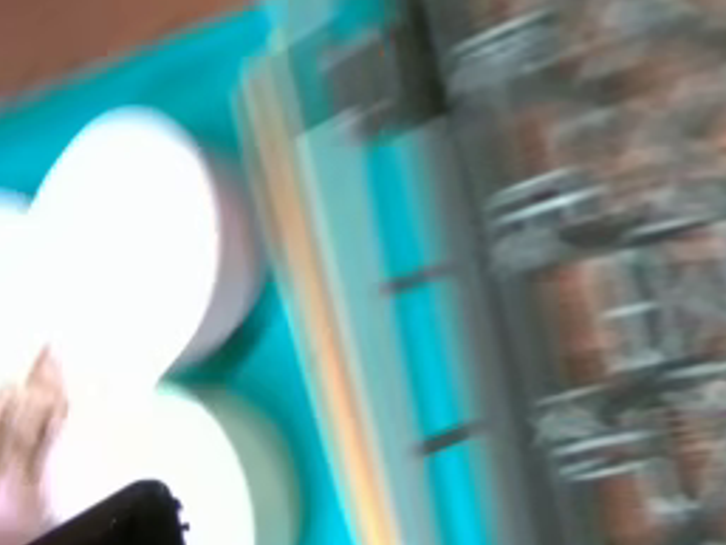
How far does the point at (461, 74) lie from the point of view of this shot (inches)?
Approximately 14 inches.
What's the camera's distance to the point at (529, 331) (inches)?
Approximately 13 inches.
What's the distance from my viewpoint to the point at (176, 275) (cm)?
Approximately 46 centimeters.
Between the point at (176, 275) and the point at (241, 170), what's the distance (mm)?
Approximately 57 millimeters.
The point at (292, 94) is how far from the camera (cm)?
Approximately 43 centimeters.
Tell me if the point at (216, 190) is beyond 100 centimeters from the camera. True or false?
False.
